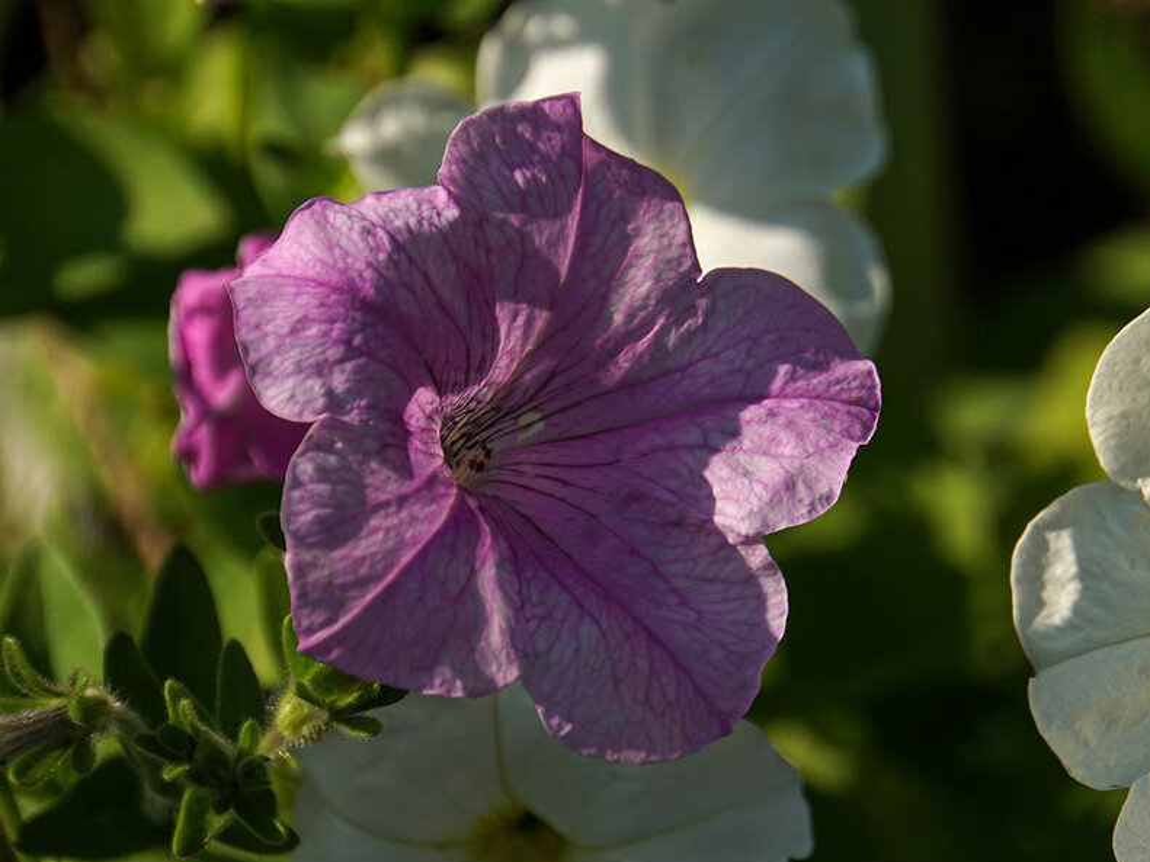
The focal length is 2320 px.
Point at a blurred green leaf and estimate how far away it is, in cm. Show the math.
Pixel: (183, 628)
Edge pixels: (173, 550), (207, 710)
Apparent span = √((207 - 173)² + (710 - 550)²) = 164 px
Actual span ≈ 1.8 cm
Depth = focal length × actual span / apparent span = 2320 × 1.8 / 164 = 25.5 cm
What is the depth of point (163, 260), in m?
0.319
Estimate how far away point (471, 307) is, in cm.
23.1
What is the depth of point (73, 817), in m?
0.245
